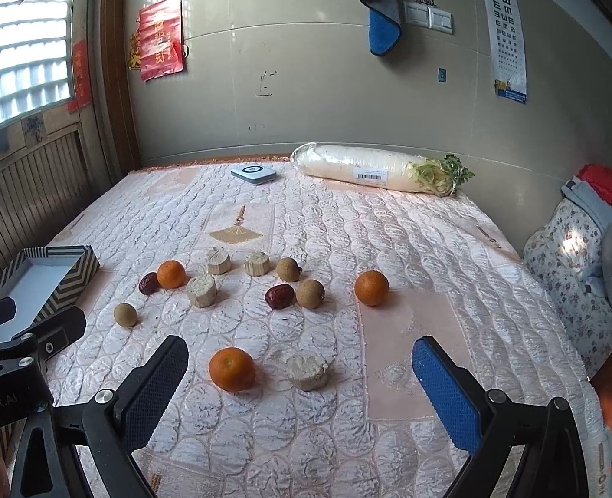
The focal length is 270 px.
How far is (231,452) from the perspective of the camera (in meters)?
0.135

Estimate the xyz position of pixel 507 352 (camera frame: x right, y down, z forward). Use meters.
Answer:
(0.195, 0.095, 0.188)

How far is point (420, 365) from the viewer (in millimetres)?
99

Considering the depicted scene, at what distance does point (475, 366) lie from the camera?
18.3 cm

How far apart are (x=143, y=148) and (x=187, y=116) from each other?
21.0cm

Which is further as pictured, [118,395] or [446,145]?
[446,145]

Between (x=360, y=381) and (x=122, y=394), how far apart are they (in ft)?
0.554

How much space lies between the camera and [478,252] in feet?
1.006

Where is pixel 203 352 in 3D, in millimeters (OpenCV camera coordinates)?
(-86, 87, 202)

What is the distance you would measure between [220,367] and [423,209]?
0.377 m

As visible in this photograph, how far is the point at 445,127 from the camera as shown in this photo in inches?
29.56

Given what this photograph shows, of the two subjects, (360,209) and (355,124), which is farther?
(355,124)

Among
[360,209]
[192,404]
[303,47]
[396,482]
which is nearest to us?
[396,482]

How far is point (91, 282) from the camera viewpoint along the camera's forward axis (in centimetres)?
26.6

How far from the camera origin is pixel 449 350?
0.200 metres

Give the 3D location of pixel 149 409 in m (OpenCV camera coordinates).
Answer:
(-0.052, 0.053, 0.066)

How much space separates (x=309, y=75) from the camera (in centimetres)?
67.8

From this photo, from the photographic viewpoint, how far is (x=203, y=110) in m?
0.723

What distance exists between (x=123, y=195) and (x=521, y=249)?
1590mm

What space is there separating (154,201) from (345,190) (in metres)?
0.368

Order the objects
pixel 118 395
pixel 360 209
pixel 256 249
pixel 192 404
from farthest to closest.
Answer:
pixel 360 209
pixel 256 249
pixel 192 404
pixel 118 395

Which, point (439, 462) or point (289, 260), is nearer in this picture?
point (439, 462)

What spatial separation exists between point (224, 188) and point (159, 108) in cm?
52.6
